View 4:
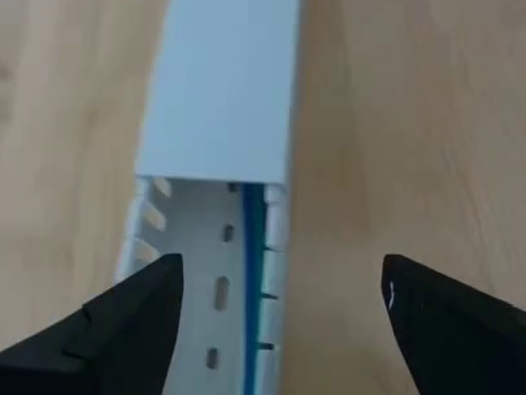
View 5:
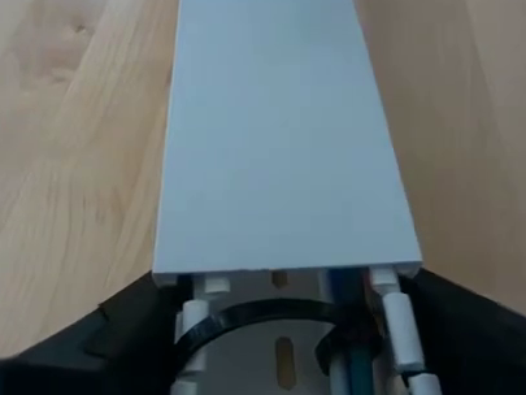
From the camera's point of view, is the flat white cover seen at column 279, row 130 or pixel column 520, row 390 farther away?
The flat white cover seen at column 279, row 130.
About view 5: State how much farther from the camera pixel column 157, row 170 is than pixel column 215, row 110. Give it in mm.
51 mm.
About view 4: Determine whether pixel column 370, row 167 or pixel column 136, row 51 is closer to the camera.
Pixel column 370, row 167.
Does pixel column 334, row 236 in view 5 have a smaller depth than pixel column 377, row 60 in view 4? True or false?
True.
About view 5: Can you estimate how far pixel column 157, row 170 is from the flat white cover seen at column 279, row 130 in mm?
70 mm.
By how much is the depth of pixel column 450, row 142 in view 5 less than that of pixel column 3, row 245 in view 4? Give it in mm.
36 mm.
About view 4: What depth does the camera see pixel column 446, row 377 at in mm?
81 mm.
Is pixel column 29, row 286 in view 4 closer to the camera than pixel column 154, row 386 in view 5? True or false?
False.
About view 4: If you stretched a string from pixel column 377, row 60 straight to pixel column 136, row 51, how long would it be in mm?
124 mm.
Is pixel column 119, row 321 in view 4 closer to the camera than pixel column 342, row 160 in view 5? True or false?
True.
